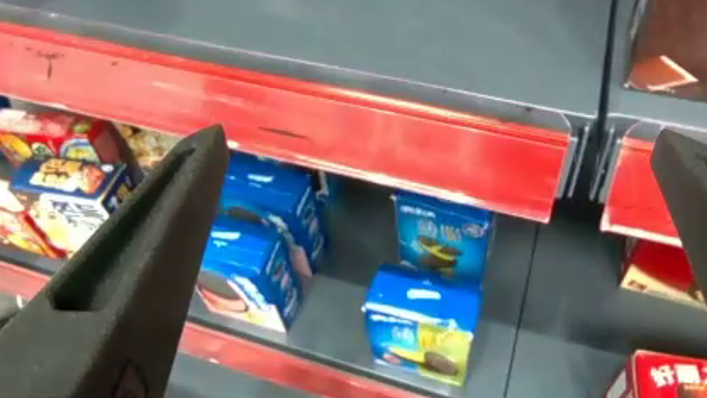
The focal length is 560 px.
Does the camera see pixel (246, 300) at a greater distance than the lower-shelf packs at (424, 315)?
yep
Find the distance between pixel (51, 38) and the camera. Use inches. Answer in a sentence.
Relative to the camera, pixel (51, 38) sits at a depth of 11.4 inches.
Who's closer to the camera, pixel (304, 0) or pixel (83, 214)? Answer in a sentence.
Of pixel (304, 0) and pixel (83, 214), the camera is closer to pixel (304, 0).
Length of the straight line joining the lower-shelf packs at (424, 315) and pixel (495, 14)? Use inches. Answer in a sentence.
The distance separating the lower-shelf packs at (424, 315) and pixel (495, 14) is roughly 12.1 inches.
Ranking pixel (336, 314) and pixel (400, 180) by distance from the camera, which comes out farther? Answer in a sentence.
Comparing how far pixel (336, 314) and pixel (400, 180) are from the camera, the farther is pixel (336, 314).
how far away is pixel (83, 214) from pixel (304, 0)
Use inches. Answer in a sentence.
The distance of pixel (304, 0) from pixel (83, 214) is about 18.6 inches.
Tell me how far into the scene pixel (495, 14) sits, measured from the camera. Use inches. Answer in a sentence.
Relative to the camera, pixel (495, 14) sits at a depth of 10.2 inches.
